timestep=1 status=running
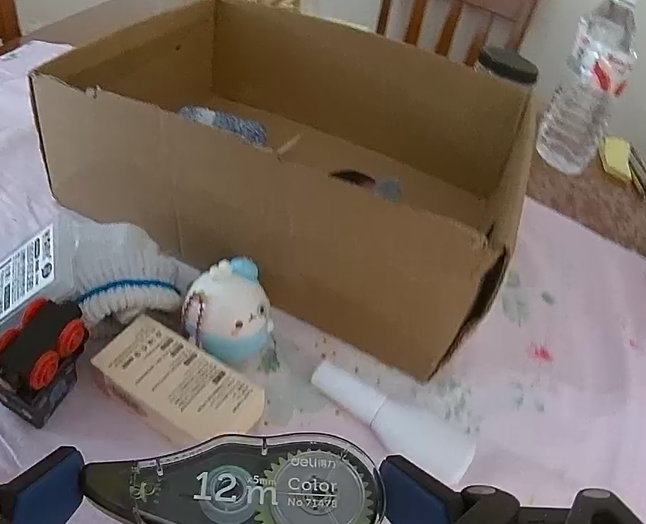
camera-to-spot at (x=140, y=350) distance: 24.2 centimeters.
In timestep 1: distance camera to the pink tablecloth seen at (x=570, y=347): 33.3 centimeters.
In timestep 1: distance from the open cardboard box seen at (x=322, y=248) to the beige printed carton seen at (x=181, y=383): 9.4 centimeters.
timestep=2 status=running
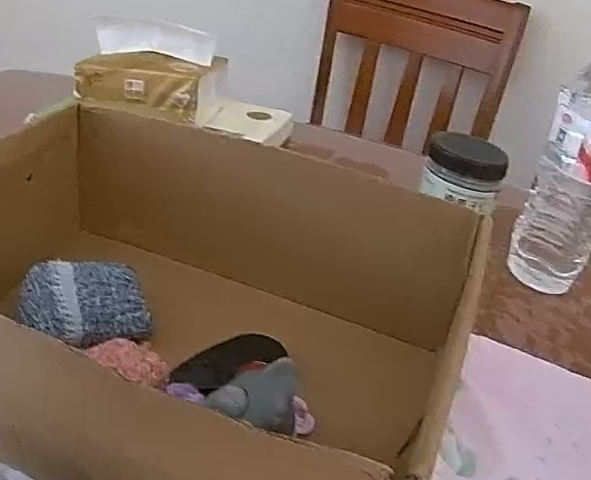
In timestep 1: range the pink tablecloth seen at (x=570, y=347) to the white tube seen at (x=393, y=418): 16.1 centimeters.
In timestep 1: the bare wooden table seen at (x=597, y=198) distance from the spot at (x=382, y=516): 49.5 centimeters.
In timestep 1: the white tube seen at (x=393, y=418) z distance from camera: 25.1 centimeters.
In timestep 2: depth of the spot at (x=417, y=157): 74.4 centimeters.
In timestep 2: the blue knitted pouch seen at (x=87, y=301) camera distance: 37.3 centimeters.
